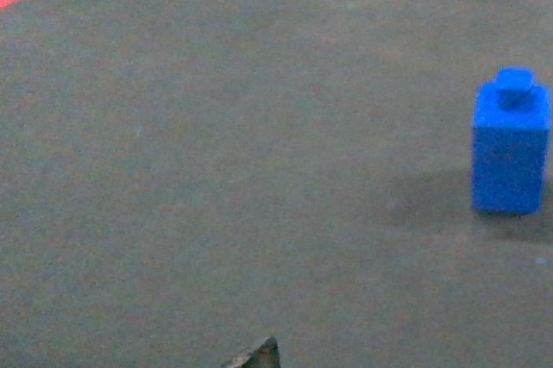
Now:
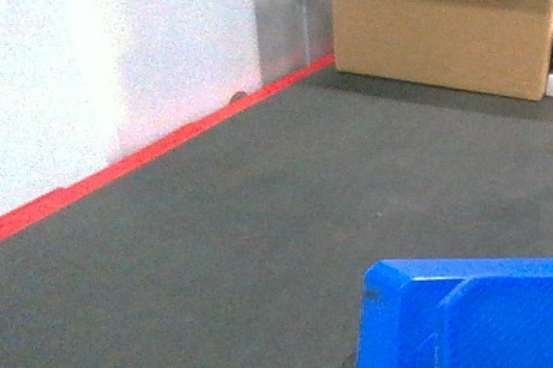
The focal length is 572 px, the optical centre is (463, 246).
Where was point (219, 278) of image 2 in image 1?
[169, 85]
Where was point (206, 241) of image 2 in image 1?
[149, 50]
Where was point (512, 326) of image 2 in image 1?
moved
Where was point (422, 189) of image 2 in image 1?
out of view
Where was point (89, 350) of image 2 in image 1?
[27, 170]
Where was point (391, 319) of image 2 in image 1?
moved
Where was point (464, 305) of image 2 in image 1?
moved
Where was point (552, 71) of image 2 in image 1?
out of view
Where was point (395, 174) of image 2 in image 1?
out of view
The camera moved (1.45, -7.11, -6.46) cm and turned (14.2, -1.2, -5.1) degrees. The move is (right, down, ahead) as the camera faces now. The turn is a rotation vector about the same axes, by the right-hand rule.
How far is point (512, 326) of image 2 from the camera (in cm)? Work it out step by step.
Match in image 1: it moved, so can't triangulate
Depth ≈ 7.3 cm
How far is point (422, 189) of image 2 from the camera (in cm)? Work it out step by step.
Match in image 1: out of view, so can't triangulate
Depth ≈ 81.1 cm
